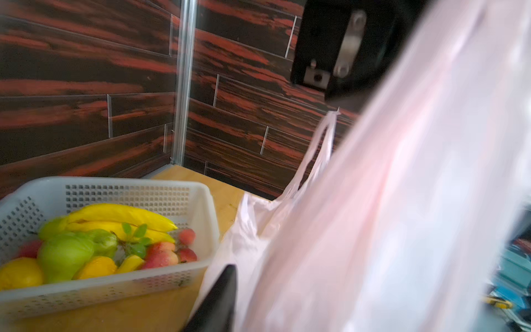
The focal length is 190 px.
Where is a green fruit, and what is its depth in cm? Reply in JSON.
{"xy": [65, 253], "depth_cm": 27.7}
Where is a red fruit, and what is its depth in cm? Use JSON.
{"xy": [187, 255], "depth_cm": 39.8}
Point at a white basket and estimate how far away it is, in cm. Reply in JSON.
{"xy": [189, 215], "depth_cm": 53.4}
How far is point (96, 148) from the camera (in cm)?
48.0
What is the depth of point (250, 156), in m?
0.765
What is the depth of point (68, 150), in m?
0.418
